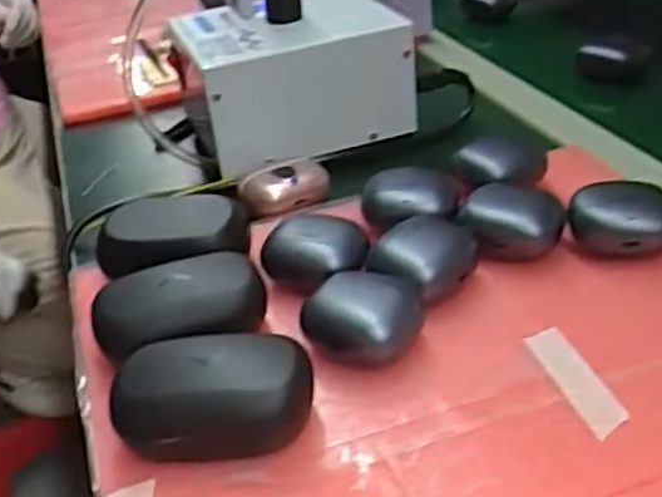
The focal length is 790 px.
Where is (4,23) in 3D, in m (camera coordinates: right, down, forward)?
(-0.437, -0.301, 1.049)

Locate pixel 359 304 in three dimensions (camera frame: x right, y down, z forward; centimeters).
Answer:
(1.3, 2.6, 37.5)

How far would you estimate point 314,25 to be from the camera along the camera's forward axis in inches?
21.81

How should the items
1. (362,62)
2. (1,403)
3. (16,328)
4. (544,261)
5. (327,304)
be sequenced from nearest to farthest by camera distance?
(327,304), (544,261), (362,62), (16,328), (1,403)

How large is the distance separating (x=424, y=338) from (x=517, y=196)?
0.356 ft

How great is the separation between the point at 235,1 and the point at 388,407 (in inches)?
14.49

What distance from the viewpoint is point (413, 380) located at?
1.205 ft

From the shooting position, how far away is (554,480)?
0.31 metres

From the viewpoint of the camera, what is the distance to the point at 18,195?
3.395 ft

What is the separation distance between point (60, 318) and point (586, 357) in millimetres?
835

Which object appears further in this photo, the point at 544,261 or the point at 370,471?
the point at 544,261

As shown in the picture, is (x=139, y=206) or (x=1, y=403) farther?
(x=1, y=403)

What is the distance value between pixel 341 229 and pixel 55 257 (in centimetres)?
67.0

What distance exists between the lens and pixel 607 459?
0.32 metres

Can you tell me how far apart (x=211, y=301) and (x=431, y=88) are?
0.926 ft

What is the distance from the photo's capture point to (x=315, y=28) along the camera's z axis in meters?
0.55

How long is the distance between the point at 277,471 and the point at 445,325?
11.8 cm

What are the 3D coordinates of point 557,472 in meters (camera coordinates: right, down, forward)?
(0.090, 0.089, 0.316)

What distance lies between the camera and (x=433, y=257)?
0.41 m

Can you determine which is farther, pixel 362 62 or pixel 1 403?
pixel 1 403

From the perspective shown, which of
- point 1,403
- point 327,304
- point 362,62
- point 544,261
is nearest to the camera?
point 327,304

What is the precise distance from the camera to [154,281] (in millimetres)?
400

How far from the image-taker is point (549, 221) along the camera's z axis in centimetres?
43.4
